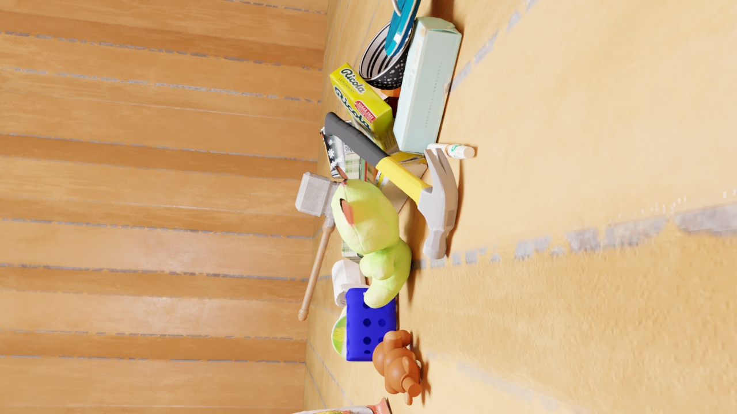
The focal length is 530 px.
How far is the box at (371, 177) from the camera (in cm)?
99.9
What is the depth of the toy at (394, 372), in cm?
74.6
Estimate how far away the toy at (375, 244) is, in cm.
80.4
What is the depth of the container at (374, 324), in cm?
90.2
